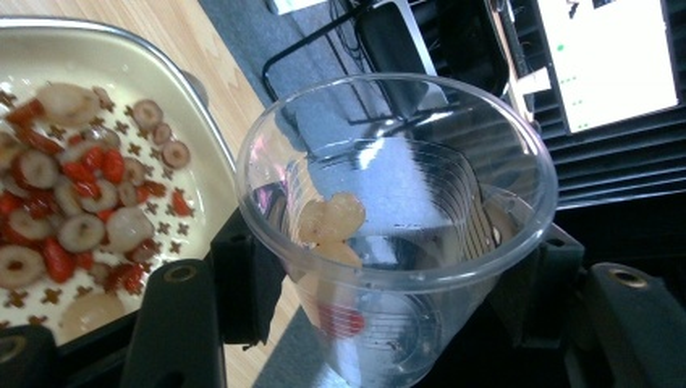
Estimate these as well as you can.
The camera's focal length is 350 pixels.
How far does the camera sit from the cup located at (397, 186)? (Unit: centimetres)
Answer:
13.6 cm.
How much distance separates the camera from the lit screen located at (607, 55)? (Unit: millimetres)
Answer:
1440 mm or so.
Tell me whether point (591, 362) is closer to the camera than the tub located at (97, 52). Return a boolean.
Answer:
True
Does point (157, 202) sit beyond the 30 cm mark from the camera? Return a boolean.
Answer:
False
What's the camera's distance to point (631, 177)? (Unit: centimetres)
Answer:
About 186.7 cm.
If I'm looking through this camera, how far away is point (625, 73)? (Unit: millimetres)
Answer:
Point (625, 73) sits about 1439 mm away.
